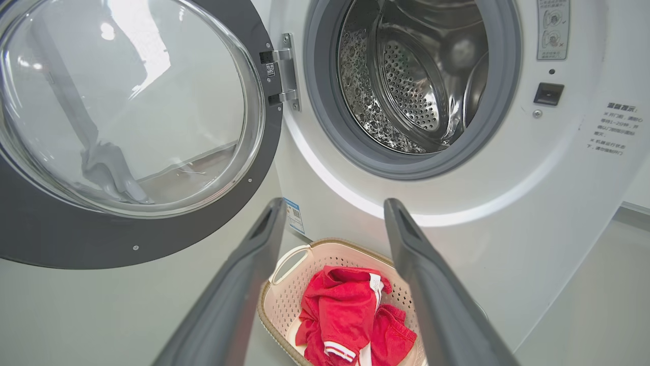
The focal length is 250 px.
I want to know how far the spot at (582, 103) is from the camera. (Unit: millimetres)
217 mm

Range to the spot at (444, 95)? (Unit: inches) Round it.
24 in

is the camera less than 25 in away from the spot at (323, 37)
yes

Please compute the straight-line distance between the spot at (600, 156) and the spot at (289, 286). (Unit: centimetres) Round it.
46 cm

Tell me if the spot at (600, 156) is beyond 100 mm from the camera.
yes

